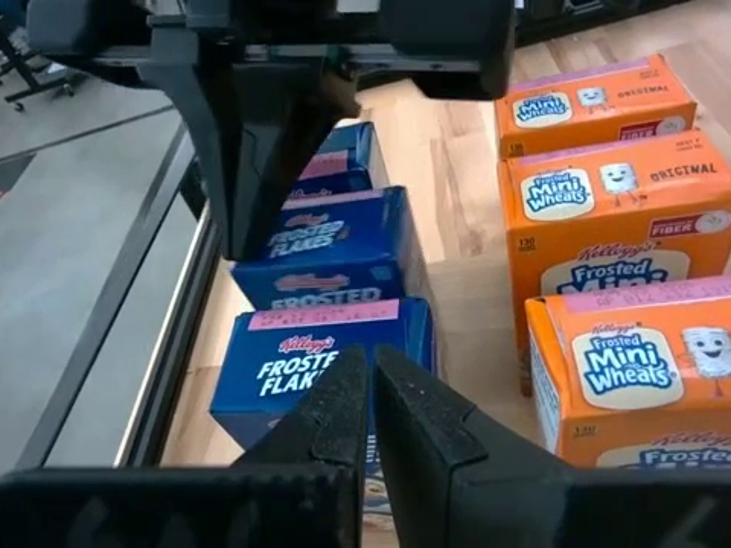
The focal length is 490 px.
the point at (533,314) or the point at (6,175) nearer to camera
(A) the point at (533,314)
(B) the point at (6,175)
A
Depth reading at the point at (12,131)?
(A) 652 centimeters
(B) 341 centimeters
B
Give me the range from the camera to the point at (576,142).
(A) 14 centimeters
(B) 21 centimeters
(C) 9 centimeters
(D) 33 centimeters
B
Along the viewing direction, how far away is the point at (683,300)?
(A) 7 centimeters
(B) 29 centimeters
(C) 14 centimeters
C
What's the distance to the point at (323,337) from the camera position?
(A) 16 centimeters
(B) 33 centimeters
A
the camera and the point at (174,414) more than 20 centimeters apart?
(A) No
(B) Yes
B
How far is the point at (174,414) away from the point at (683,300)?
(A) 9 centimeters
(B) 4 centimeters
(C) 17 centimeters
(D) 34 centimeters
D
